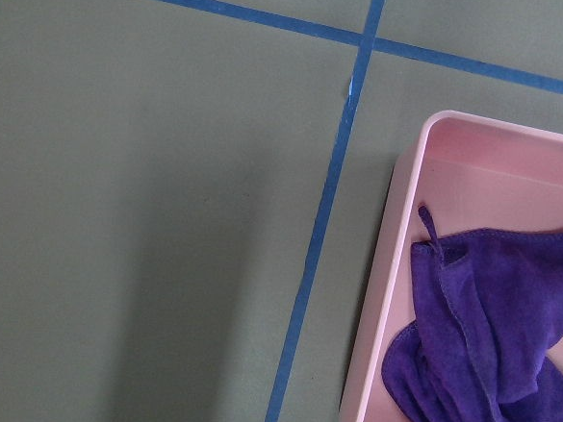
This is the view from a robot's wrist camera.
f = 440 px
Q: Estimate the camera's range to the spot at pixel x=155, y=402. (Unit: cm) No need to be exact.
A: 36 centimeters.
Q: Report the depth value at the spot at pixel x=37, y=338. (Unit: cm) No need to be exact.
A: 36 centimeters.
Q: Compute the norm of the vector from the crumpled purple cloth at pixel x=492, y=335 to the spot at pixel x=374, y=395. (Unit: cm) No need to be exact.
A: 10 centimeters.
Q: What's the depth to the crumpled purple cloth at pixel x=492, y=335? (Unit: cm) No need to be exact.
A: 32 centimeters.
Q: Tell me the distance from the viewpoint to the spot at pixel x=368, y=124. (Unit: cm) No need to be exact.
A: 35 centimeters.
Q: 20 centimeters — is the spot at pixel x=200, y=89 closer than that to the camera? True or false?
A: False.
